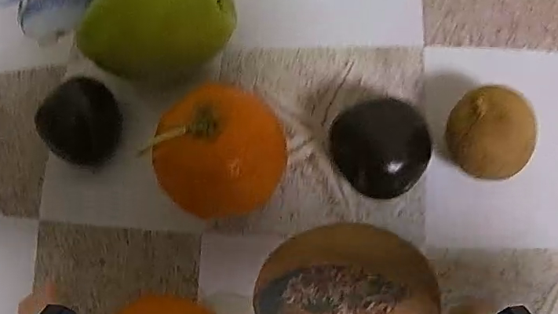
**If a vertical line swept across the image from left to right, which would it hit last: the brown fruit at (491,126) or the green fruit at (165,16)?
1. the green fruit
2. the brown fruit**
2. the brown fruit

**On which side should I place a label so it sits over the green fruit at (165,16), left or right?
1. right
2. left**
2. left

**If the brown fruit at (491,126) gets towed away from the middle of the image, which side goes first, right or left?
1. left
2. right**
2. right

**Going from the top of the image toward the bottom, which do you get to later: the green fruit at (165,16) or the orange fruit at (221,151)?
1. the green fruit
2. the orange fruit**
2. the orange fruit

